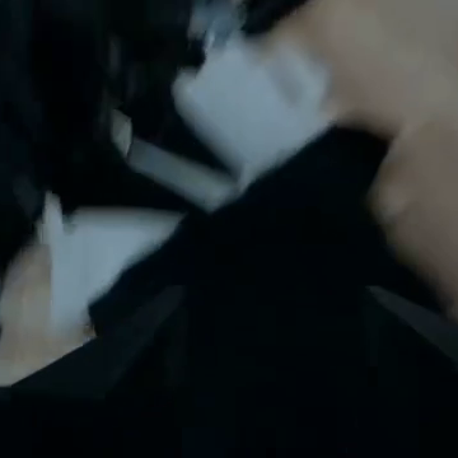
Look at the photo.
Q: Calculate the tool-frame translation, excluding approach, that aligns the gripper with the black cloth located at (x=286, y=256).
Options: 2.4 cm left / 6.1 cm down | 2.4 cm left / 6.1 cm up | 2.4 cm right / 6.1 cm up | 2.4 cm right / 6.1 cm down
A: 2.4 cm right / 6.1 cm down
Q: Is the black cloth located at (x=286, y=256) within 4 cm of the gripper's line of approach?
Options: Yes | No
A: No
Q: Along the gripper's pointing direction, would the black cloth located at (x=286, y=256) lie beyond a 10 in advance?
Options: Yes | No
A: No
